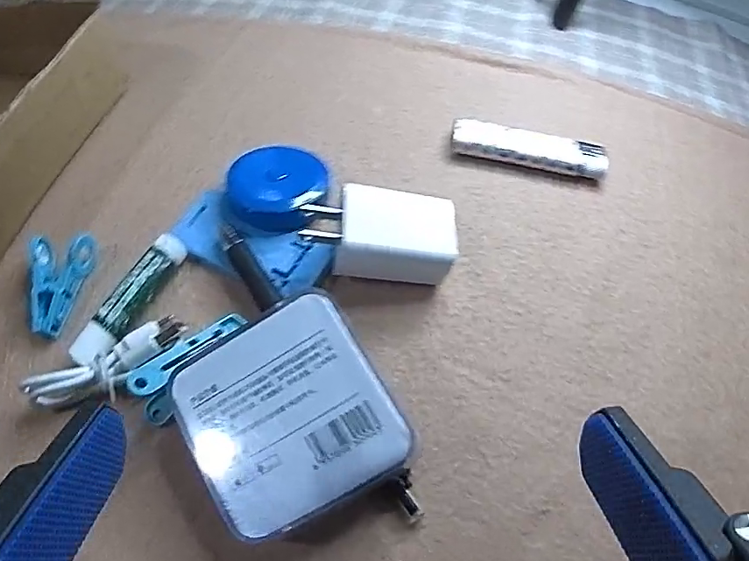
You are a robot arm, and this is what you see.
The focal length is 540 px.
Is the round blue tape measure located at (272,179)'s width under 100 millimetres? Answer yes or no. Yes
How far do you reckon the round blue tape measure located at (272,179) is from the white charger plug located at (393,234)? A straight line from the round blue tape measure located at (272,179) to the white charger plug located at (393,234) would be 69 millimetres long.
Report the depth value at the blue clip located at (52,286). The distance from the camera to the blue clip located at (52,286) is 221 millimetres.
Estimate depth: the round blue tape measure located at (272,179). The z-distance from the camera to the round blue tape measure located at (272,179) is 247 millimetres.
Give the depth of the glue stick located at (165,255) relative to the camera. The picture puts the glue stick located at (165,255) at a depth of 228 millimetres.
